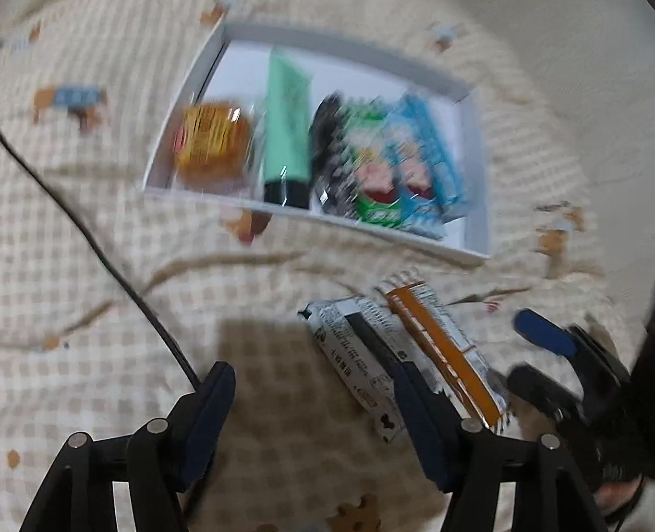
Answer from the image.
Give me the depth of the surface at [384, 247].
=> Close to 20.3 cm.
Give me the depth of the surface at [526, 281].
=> Close to 20.6 cm.
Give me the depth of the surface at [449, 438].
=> Close to 6.6 cm.
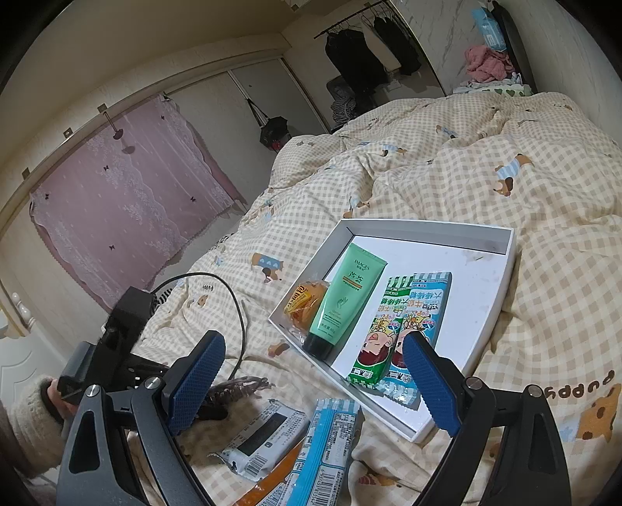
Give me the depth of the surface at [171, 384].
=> Close to 6.7 cm.
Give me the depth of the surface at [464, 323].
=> Close to 17.6 cm.
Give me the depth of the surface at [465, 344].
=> Close to 16.4 cm.
